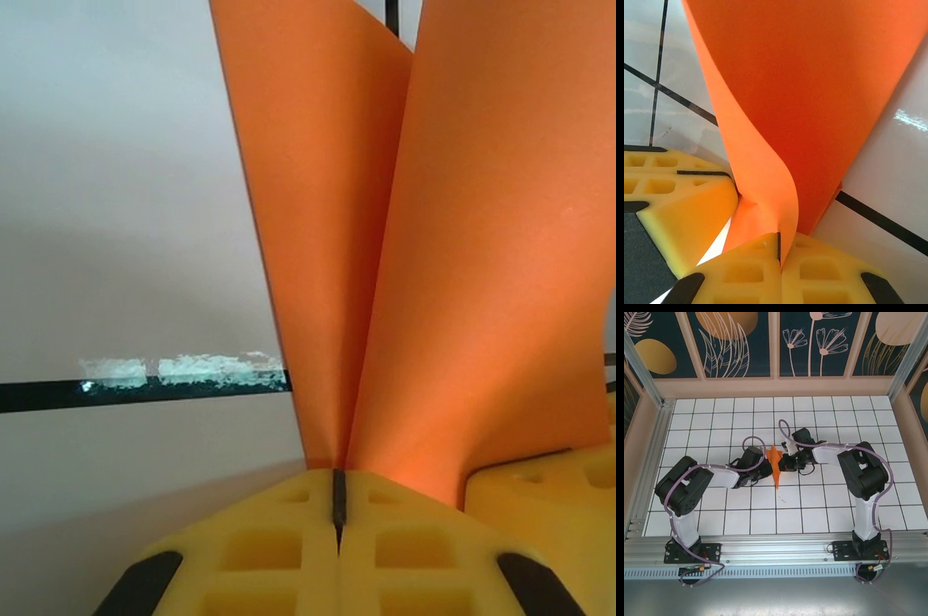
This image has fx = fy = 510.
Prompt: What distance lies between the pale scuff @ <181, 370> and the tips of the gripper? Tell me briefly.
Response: Distance is 3.8 cm.

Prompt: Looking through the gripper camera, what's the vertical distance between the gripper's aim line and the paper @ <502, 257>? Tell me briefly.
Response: Just 4.2 cm up.

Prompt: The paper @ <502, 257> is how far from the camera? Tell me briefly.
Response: Somewhere near 8.5 cm.

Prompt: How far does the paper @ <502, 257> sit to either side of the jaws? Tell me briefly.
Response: My estimate is 2.7 cm to the right.

